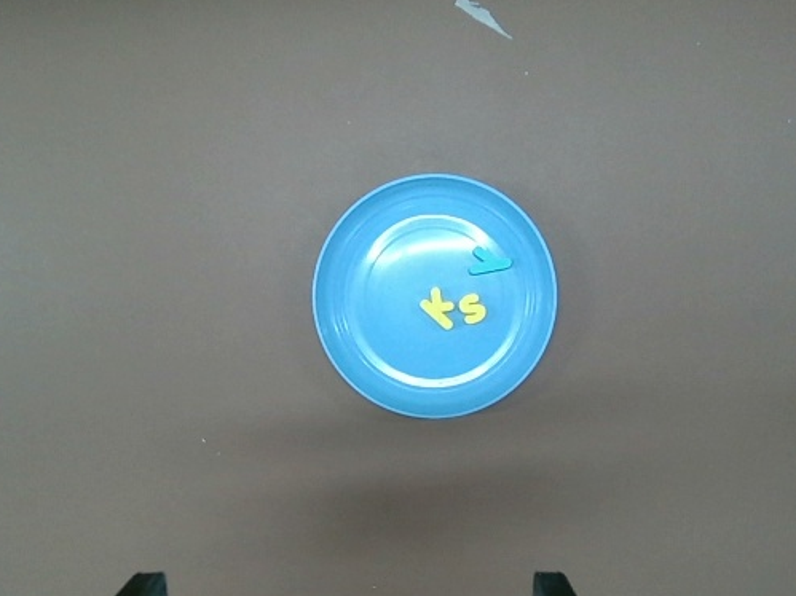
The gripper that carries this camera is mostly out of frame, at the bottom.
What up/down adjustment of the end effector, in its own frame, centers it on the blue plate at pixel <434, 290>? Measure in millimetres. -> 83 mm up
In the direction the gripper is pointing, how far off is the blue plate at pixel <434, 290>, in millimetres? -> 362 mm
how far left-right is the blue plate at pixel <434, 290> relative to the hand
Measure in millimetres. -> 46 mm right
